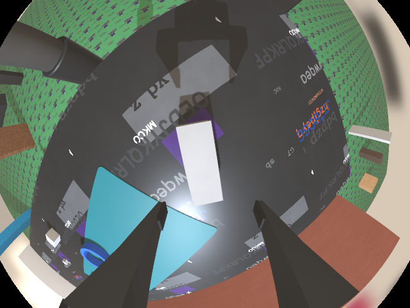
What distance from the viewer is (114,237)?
24.0cm

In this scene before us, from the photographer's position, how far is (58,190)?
0.200m

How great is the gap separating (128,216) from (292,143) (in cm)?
33.5

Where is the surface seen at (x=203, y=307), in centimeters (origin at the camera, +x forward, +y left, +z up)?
(37.5, 1.0, -68.3)

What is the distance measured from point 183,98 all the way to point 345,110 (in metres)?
1.943

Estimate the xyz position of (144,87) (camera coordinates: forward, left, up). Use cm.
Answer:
(18.3, 9.0, 9.7)

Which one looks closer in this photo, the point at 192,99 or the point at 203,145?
the point at 203,145

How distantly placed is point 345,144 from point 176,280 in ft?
2.002

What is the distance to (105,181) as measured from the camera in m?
0.208

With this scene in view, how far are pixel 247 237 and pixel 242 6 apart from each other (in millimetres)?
474

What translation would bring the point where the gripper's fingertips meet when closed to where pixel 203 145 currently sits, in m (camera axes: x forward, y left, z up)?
(0.068, 0.006, 0.049)

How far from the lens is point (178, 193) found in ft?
0.751

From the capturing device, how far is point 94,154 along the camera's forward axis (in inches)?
7.72

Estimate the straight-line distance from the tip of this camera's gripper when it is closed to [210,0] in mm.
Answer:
316

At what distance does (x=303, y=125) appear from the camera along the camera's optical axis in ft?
0.738

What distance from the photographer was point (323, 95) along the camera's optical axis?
214 millimetres

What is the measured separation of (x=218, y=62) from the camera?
0.607ft

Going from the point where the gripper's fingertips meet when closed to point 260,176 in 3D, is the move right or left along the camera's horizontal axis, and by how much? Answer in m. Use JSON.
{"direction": "right", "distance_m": 0.094}

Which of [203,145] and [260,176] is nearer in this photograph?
[203,145]

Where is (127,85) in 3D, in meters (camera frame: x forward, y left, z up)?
(0.178, 0.117, 0.103)

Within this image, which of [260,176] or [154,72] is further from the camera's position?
[260,176]

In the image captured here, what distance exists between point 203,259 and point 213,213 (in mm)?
154

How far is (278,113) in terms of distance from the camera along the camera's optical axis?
0.214 metres

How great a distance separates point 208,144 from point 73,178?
0.911ft
